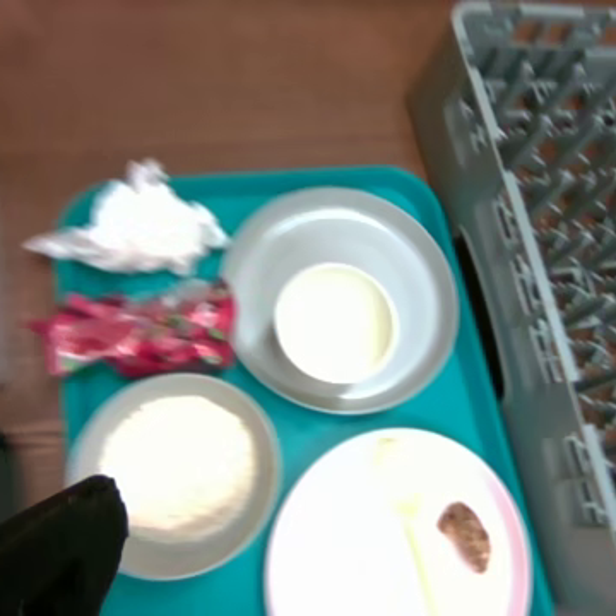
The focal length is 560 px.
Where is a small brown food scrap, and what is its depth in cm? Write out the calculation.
Location: (461, 524)
Edge pixels: (447, 509), (488, 561)
Apparent size = √((488 - 447)² + (561 - 509)²) = 66 px
Physical size ≈ 4.6 cm
Depth = focal length × physical size / apparent size = 560 × 4.6 / 66 = 39.0 cm
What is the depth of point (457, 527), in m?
0.41
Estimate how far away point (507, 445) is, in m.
0.43
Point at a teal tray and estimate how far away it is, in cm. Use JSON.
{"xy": [452, 409], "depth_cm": 44.4}
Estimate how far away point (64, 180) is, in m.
0.42
